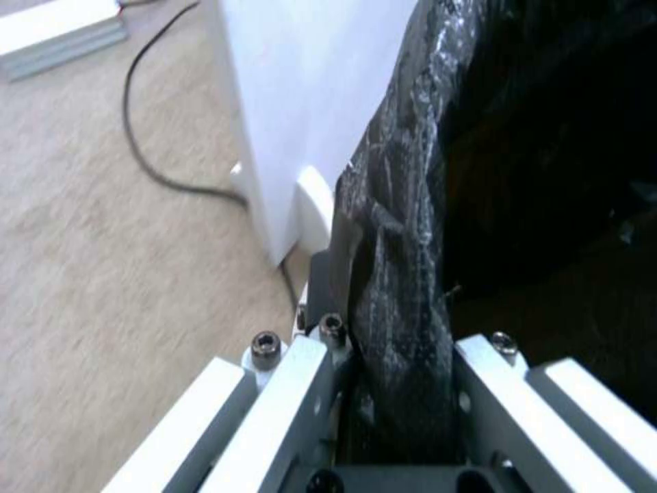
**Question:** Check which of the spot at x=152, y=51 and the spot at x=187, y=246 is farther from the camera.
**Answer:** The spot at x=152, y=51.

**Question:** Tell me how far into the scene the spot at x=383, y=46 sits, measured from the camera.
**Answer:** Approx. 47.2 cm.

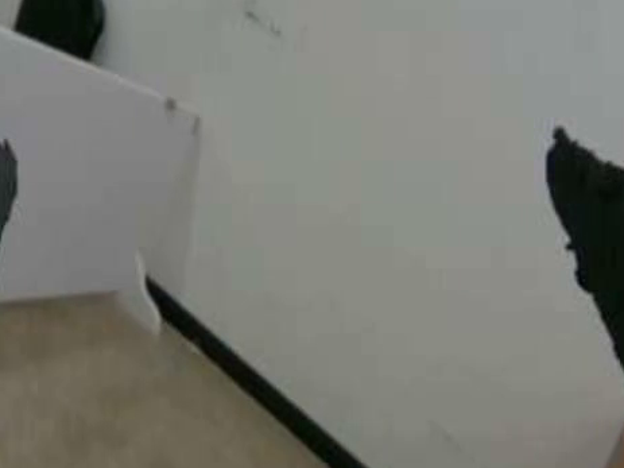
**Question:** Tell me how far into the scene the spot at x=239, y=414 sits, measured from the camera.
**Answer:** Approx. 151.5 cm.

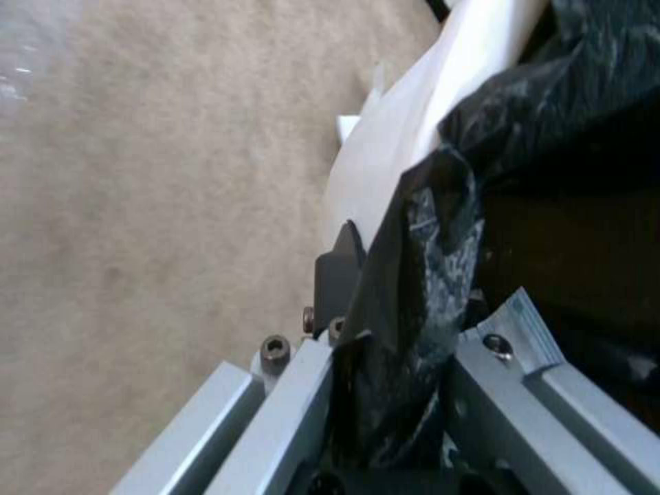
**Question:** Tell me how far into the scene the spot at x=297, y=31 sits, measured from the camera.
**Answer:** Approx. 66.4 cm.

